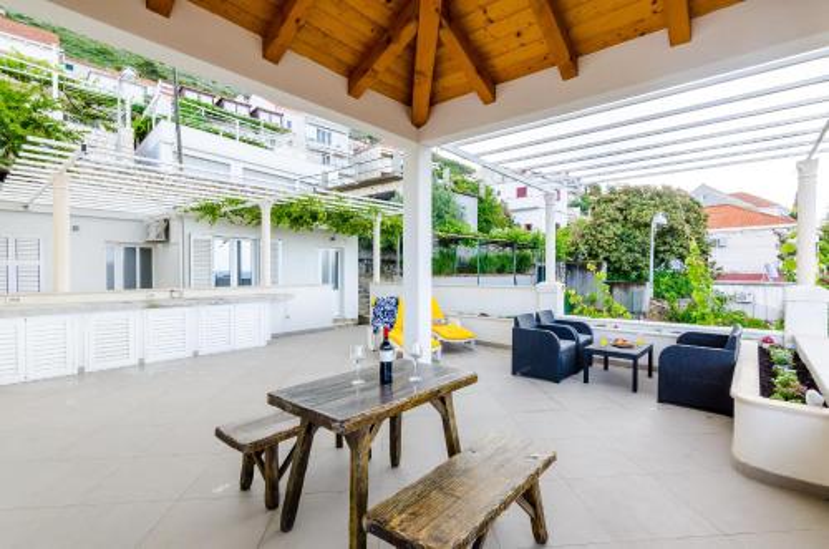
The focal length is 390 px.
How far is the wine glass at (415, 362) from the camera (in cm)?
274.4
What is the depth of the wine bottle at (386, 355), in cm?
242.2
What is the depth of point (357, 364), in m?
2.549
